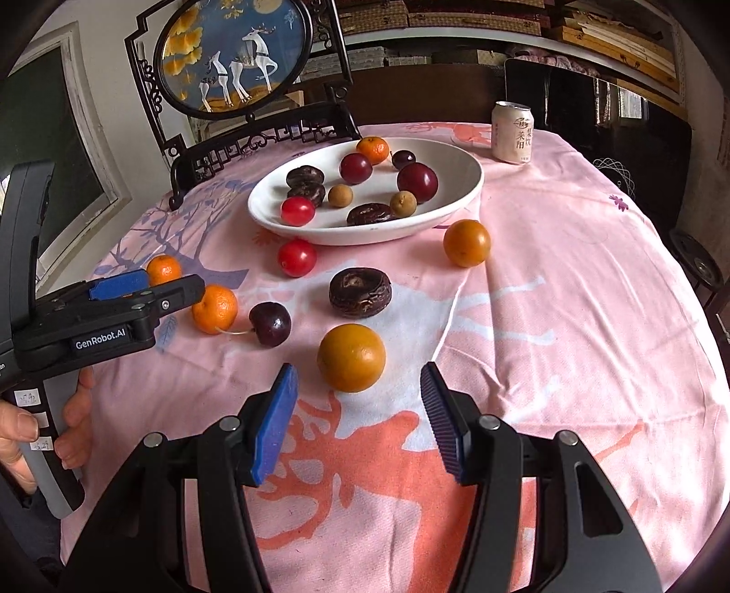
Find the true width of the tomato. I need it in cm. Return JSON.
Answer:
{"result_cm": 3.1}
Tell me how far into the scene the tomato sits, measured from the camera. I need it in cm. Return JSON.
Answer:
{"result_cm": 21.5}
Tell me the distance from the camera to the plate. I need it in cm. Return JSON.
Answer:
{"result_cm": 20.5}
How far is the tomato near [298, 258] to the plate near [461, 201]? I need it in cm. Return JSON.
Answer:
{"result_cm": 13.7}
